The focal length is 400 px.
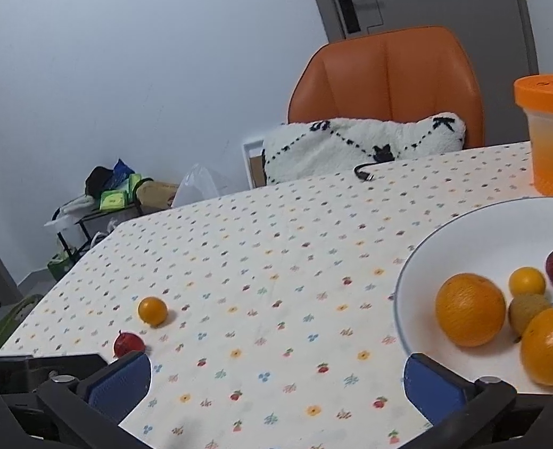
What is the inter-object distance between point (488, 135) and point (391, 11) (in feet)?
2.24

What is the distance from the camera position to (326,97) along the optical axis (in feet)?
3.10

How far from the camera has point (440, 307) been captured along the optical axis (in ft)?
0.66

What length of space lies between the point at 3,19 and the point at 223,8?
134.0 centimetres

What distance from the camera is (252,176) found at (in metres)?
1.80

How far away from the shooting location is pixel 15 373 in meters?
0.15

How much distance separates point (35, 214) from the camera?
7.373 ft

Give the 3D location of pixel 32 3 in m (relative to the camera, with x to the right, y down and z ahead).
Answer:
(-1.295, -1.226, 1.598)

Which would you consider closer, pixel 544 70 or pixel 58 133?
pixel 544 70

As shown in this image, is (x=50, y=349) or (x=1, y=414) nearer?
(x=1, y=414)

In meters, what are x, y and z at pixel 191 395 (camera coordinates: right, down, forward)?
(-0.057, 0.112, 0.242)

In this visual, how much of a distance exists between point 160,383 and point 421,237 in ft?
0.79

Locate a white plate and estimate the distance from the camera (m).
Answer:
(466,238), 0.254 m

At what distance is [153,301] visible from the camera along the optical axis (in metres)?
0.33

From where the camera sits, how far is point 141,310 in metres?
0.32

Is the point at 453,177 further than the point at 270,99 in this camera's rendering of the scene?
No

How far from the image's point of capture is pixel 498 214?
0.26 meters

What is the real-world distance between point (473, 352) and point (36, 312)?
1.560ft
